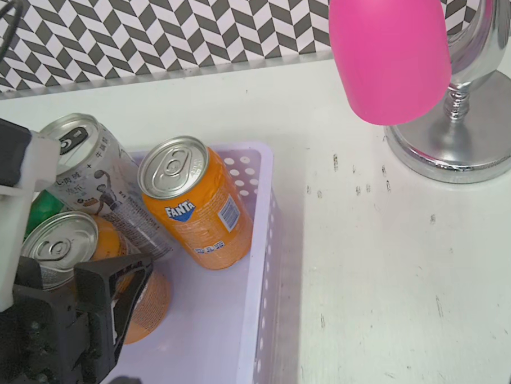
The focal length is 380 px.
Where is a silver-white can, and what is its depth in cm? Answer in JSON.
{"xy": [95, 186], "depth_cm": 27.5}
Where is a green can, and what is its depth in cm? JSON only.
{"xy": [46, 204], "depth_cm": 28.5}
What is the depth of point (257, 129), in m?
0.447
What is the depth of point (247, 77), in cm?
50.0
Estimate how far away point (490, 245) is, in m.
0.339
